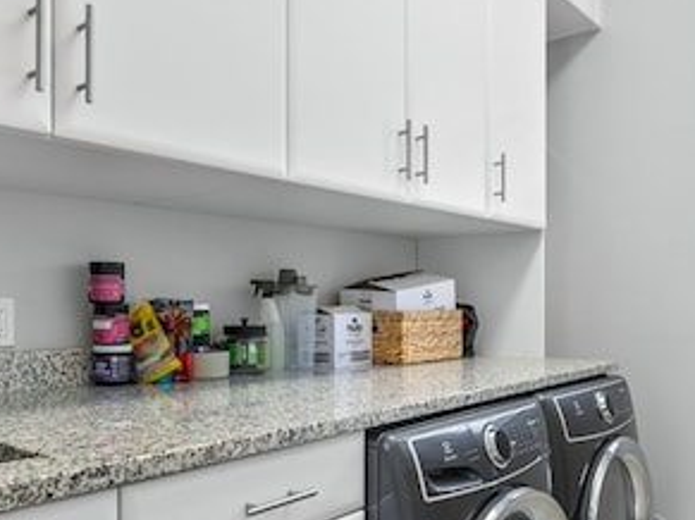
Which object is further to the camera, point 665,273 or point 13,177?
point 665,273

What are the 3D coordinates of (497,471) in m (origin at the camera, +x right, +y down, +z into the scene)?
(0.28, 0.40, 1.37)

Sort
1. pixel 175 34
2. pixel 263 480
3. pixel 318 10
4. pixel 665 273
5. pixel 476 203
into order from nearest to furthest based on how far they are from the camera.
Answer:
pixel 263 480 → pixel 175 34 → pixel 318 10 → pixel 476 203 → pixel 665 273

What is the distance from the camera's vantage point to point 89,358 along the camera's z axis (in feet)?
5.27

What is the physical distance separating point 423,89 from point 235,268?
27.4 inches

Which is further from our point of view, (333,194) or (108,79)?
(333,194)

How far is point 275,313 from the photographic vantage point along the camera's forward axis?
2.01 meters

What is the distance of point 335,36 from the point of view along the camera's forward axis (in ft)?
5.42

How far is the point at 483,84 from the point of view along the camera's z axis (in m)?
2.20

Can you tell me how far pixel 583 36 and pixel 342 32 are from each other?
165 centimetres

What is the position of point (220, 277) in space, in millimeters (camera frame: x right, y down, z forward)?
(-350, 52, 1970)

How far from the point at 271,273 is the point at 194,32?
923 mm

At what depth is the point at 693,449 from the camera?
104 inches

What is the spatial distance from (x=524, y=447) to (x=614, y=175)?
170cm

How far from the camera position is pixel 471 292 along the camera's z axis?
265 cm

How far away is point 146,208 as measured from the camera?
5.88ft

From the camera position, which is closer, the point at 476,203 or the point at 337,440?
the point at 337,440

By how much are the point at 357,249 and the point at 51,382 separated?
119cm

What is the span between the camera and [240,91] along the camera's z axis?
1.41 meters

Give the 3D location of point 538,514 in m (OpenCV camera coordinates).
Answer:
(0.38, 0.51, 1.45)

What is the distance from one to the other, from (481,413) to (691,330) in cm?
157

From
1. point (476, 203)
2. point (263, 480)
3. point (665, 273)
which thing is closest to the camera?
point (263, 480)

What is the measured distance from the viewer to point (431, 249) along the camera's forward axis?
2.76 m
